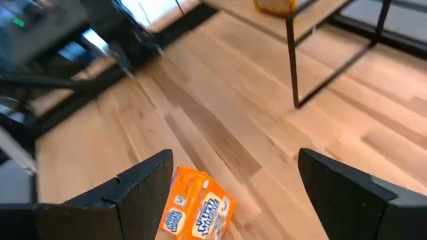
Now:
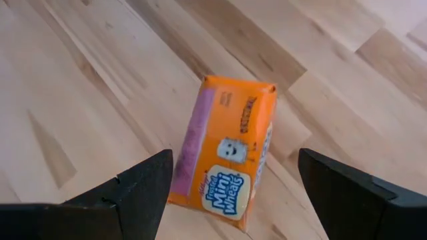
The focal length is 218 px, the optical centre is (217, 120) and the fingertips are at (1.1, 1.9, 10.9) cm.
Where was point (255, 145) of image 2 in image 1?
[190, 199]
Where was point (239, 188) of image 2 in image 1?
[180, 219]
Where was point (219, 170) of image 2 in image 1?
[173, 209]
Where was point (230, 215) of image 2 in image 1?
[173, 232]
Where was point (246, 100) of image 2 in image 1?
[189, 178]
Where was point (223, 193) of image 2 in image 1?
[172, 220]
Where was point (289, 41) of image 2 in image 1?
[253, 148]
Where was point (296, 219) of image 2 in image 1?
out of view
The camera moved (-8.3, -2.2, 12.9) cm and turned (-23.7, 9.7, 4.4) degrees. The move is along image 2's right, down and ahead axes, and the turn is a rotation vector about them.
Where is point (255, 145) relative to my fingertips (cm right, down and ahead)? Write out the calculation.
Match in image 1: (190, 199)
Lens distortion: small
With the camera's turn undone = (190, 199) rotated by (23.7, -9.7, -4.4) degrees = (156, 110)
Disparity in x = 156 - 255 = -99 px
Pixels from centre = 156 - 217 = -61 px
Depth = (focal length × move right - pixels from centre × move ahead) / disparity = (218 × (-8.3) - (-61) × 12.9) / (-99) = (-1809.4 - (-786.9)) / (-99) = -1022.5 / (-99) = 10.3 cm
Right of the camera = (x - centre x) × depth / focal length = (255 - 217) × 10.3 / 218 = 1.8 cm
Down from the camera = (y - centre y) × depth / focal length = (145 - 120) × 10.3 / 218 = 1.2 cm
From the fingertips = (right, down, depth) - fingertips = (1.8, 1.2, 10.3) - (1.1, 1.9, 10.9) = (0.7, -0.7, -0.6) cm
Between the fingers? yes
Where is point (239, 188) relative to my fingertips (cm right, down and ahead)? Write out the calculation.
Match in image 1: (180, 219)
Lens distortion: small
With the camera's turn undone = (180, 219) rotated by (23.7, -9.7, -4.4) degrees = (150, 128)
Disparity in x = 150 - 239 = -89 px
Pixels from centre = 150 - 217 = -67 px
Depth = (focal length × move right - pixels from centre × move ahead) / disparity = (218 × (-8.3) - (-67) × 12.9) / (-89) = (-1809.4 - (-864.3)) / (-89) = -945.1 / (-89) = 10.6 cm
Right of the camera = (x - centre x) × depth / focal length = (239 - 217) × 10.6 / 218 = 1.1 cm
Down from the camera = (y - centre y) × depth / focal length = (188 - 120) × 10.6 / 218 = 3.3 cm
From the fingertips = (right, down, depth) - fingertips = (1.1, 3.3, 10.6) - (1.1, 1.9, 10.9) = (0.0, 1.4, -0.3) cm
Between the fingers? maybe
